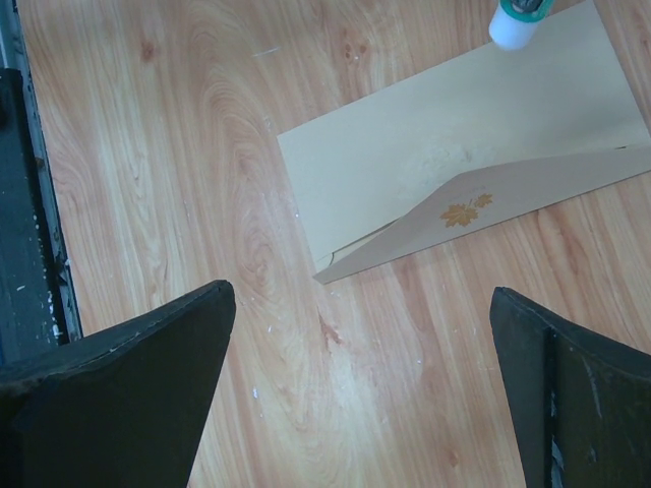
If we only count the gripper's forward direction, how far is the small white cap at (x=513, y=33) from the fingertips?

approx. 9.0 centimeters

how far left or right do the fingers have to go to be in line with the small white cap at (x=513, y=33)

right: 5.8 centimeters

